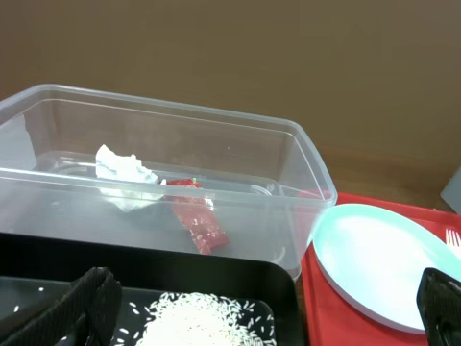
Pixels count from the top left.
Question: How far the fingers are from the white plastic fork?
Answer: 42.8 centimetres

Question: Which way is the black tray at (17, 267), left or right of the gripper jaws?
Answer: left

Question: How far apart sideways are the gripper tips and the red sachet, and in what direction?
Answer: 6.0 centimetres left

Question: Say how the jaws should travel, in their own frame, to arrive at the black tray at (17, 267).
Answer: 20.4 centimetres left, 10.6 centimetres down, 11.9 centimetres forward

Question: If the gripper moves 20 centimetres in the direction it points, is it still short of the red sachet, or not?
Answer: nope

